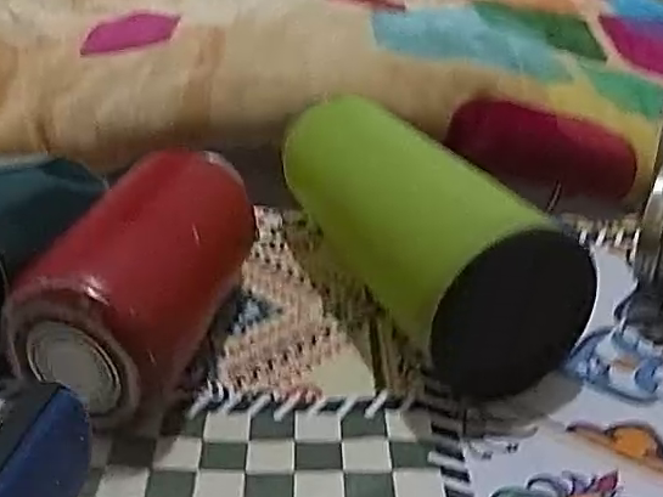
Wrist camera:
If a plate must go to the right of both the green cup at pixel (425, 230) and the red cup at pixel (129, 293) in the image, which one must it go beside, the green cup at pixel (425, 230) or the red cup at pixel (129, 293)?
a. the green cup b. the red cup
a
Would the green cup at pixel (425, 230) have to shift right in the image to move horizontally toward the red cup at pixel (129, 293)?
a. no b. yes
a
